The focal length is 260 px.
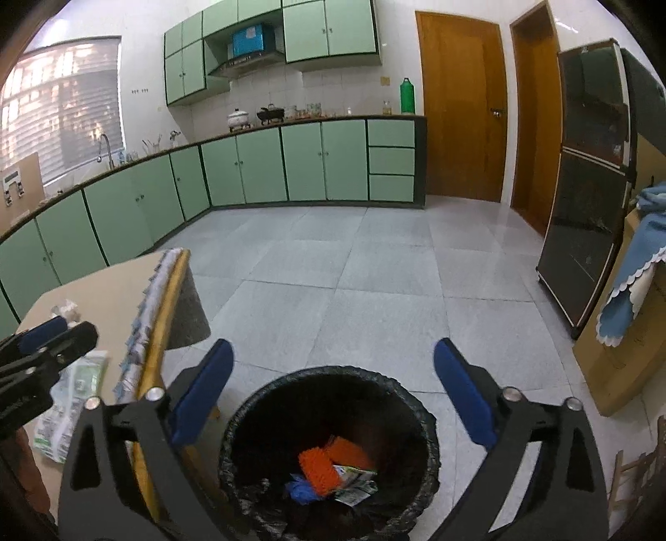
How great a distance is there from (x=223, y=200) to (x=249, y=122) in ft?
2.92

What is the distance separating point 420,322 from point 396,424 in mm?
592

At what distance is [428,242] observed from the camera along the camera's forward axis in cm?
148.0

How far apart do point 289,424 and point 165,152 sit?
7.533 feet

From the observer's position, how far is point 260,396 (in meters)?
0.40

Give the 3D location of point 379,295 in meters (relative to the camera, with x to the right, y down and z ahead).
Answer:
(0.194, 0.101, 1.098)

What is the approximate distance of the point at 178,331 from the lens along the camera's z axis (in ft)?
1.79

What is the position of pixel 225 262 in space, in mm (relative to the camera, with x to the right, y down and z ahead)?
(-666, -59, 1452)

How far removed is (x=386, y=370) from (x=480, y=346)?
364 millimetres

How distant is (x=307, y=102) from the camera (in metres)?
2.12

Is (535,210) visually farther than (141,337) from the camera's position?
Yes

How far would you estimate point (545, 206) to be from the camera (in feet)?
5.30

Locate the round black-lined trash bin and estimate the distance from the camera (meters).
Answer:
[421,416], 0.342 meters

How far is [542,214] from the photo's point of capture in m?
1.67

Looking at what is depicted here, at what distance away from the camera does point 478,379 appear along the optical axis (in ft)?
0.25

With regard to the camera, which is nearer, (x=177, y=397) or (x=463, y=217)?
(x=177, y=397)

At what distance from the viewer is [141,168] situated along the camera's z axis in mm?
1459

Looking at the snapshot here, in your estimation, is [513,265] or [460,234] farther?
[460,234]
